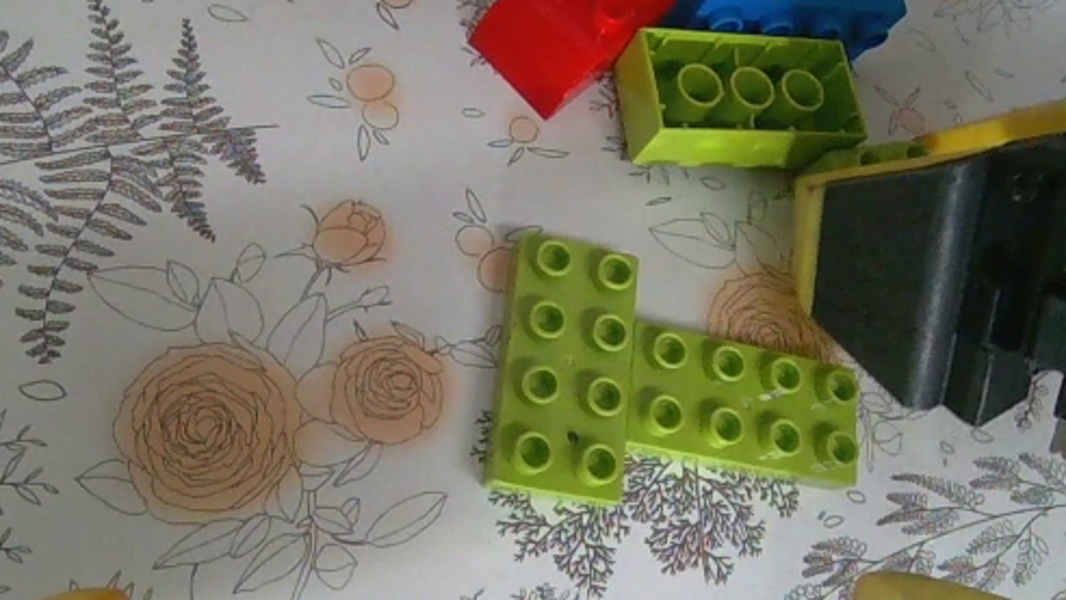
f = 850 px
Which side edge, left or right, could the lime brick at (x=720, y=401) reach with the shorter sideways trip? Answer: right
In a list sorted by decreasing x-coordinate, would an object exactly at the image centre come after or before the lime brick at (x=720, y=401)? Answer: after
